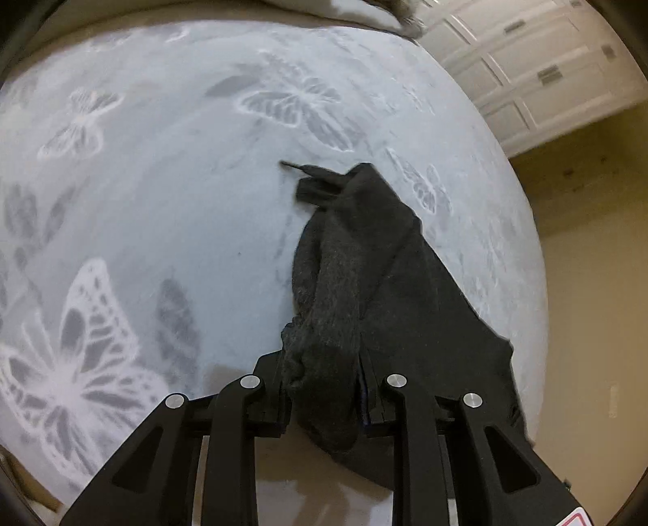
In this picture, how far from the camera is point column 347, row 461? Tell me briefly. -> In this image, the depth of point column 347, row 461 is roughly 0.117 m.
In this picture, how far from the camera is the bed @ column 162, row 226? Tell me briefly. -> In this image, the depth of the bed @ column 162, row 226 is roughly 0.103 m.
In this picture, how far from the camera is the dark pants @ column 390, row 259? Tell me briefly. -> In this image, the depth of the dark pants @ column 390, row 259 is roughly 0.168 m.
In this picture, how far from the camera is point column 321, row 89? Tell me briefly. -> In this image, the depth of point column 321, row 89 is roughly 0.211 m.
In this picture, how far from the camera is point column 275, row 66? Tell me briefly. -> In this image, the depth of point column 275, row 66 is roughly 0.185 m.
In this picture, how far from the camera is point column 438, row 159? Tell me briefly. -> In this image, the depth of point column 438, row 159 is roughly 0.332 m.
